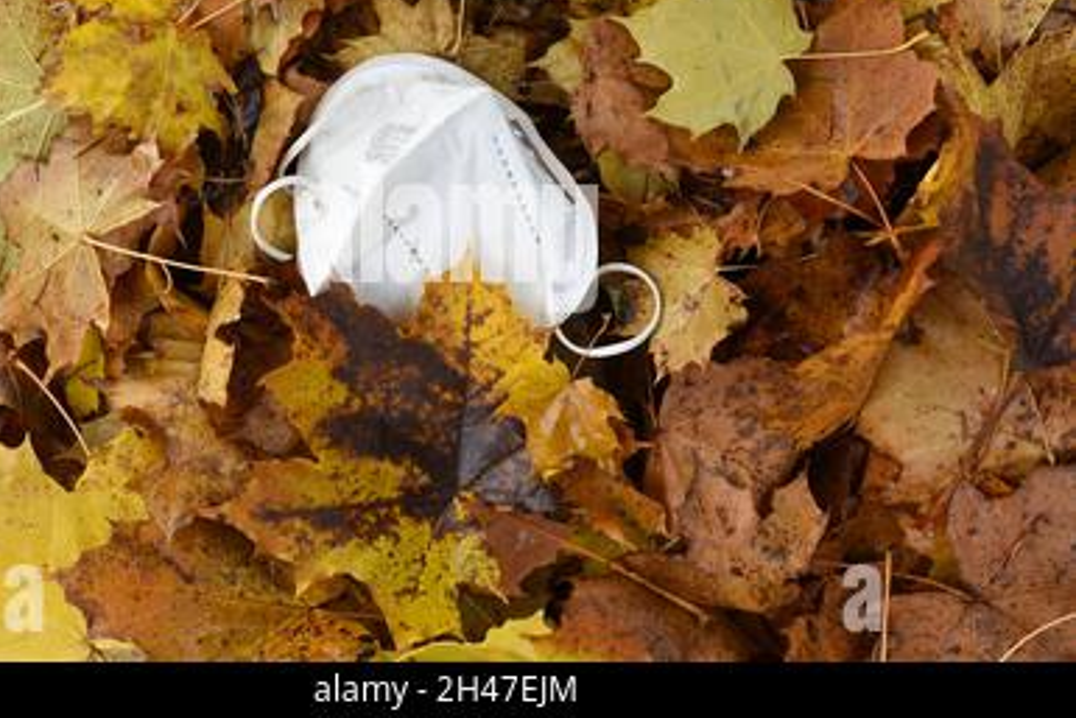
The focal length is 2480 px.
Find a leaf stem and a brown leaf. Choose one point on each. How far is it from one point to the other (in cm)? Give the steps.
Leaf stem: at (171, 261), depth ≈ 95.7 cm
Brown leaf: at (202, 602), depth ≈ 89.7 cm
Gap in the image plane ≈ 12.5 cm
Depth gap = 95.7 - 89.7 = 6.0 cm
Straight-line distance = sqrt(gap in the image plane^2 + depth gap^2) = sqrt(12.5^2 + 6.0^2) = 13.9 cm
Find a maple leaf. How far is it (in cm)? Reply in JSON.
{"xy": [401, 448], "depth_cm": 89.7}
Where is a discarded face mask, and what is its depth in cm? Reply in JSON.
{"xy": [440, 196], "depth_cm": 93.8}
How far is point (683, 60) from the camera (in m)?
0.93
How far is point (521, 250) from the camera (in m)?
0.93
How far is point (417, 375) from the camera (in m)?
0.90
